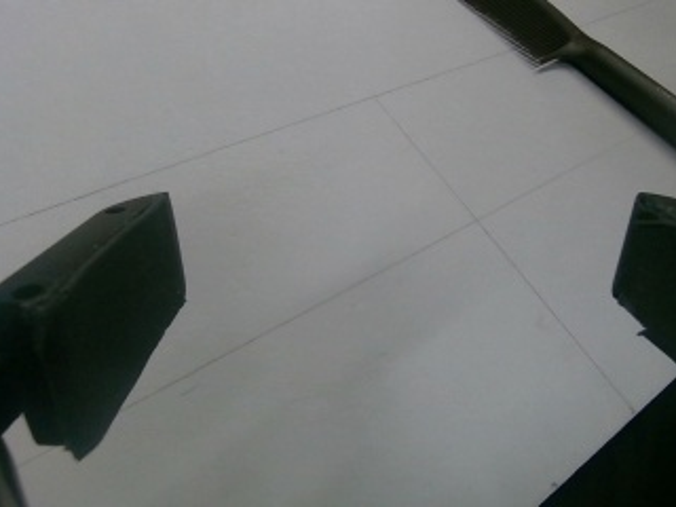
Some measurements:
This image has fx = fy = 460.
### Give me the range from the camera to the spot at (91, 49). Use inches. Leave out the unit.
9.7

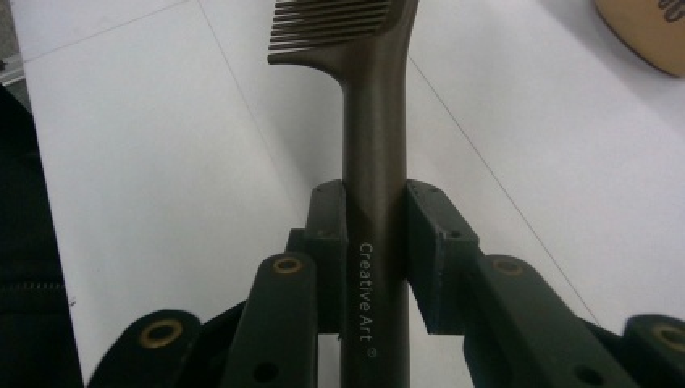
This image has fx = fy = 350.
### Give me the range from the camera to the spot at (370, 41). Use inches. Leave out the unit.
3.6

